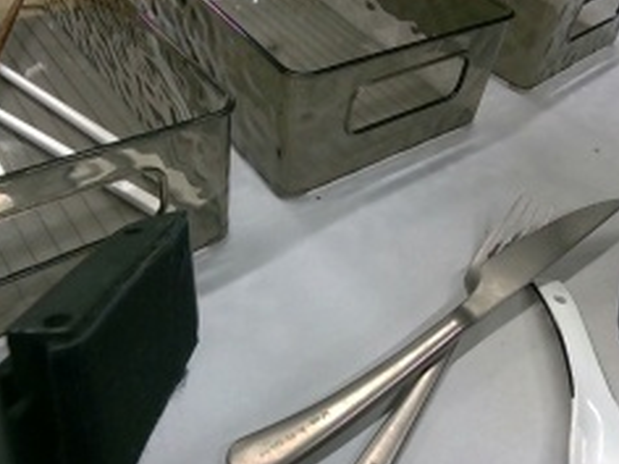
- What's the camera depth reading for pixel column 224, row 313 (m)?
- 0.250 meters
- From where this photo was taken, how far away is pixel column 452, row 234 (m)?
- 0.293 meters
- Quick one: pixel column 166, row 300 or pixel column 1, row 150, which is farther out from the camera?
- pixel column 1, row 150
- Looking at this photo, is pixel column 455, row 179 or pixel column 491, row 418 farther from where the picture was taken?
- pixel column 455, row 179
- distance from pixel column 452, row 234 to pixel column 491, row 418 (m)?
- 0.099 meters
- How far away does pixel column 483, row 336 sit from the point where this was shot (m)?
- 0.252 meters
